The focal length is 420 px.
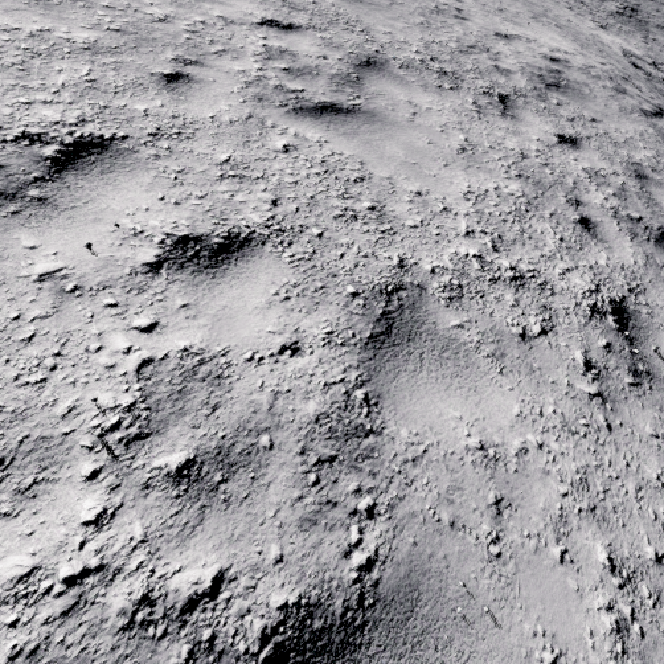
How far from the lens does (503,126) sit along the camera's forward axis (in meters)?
5.51

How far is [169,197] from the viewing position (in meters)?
2.52

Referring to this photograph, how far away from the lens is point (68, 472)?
1.45 metres

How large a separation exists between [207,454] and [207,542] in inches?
13.0

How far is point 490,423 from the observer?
2329 millimetres

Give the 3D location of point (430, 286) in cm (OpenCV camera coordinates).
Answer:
(65, -30, 289)

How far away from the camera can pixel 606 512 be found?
2297mm

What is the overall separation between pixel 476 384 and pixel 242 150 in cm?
231

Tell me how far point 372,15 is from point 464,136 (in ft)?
10.8

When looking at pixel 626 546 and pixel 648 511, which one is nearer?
pixel 626 546

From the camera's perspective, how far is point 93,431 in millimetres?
1560

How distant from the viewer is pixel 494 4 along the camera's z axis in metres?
11.6

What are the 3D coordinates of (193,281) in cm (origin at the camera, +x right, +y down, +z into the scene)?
(-73, -27, 219)

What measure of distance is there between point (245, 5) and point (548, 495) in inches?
234

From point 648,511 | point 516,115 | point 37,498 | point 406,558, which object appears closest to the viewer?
point 37,498

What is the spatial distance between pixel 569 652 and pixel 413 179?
3.30 metres

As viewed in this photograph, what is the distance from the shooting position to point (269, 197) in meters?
2.86

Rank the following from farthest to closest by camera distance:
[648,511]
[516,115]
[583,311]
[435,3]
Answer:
[435,3] → [516,115] → [583,311] → [648,511]

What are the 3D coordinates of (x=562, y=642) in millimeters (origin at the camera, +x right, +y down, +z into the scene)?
(929, 1261, 1772)

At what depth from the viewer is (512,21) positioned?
34.5 ft

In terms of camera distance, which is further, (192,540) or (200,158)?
(200,158)

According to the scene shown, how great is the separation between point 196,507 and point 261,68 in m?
4.12

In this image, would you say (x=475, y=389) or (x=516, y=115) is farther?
(x=516, y=115)
